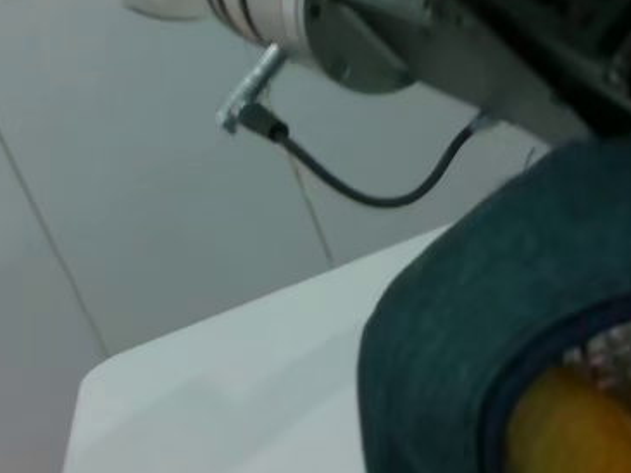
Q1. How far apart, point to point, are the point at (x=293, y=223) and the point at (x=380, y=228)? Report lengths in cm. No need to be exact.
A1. approx. 13cm

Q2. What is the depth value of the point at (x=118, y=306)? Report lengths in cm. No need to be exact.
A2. approx. 166cm

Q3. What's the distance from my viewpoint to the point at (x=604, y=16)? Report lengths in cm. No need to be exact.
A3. approx. 24cm

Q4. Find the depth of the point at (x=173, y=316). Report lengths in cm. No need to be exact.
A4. approx. 167cm

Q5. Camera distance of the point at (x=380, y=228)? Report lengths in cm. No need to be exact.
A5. approx. 161cm

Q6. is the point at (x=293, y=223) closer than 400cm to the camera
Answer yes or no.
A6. yes

